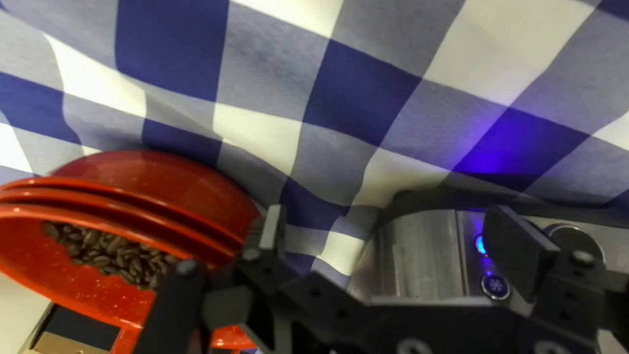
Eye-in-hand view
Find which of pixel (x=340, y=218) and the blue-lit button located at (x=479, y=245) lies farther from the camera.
pixel (x=340, y=218)
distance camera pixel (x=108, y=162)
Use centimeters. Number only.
17.1
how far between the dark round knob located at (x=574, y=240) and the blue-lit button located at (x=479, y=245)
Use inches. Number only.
1.7
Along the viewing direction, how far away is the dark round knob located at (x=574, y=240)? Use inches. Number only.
6.4
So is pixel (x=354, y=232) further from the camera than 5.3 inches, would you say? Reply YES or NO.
YES
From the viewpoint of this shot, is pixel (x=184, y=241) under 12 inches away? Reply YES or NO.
YES
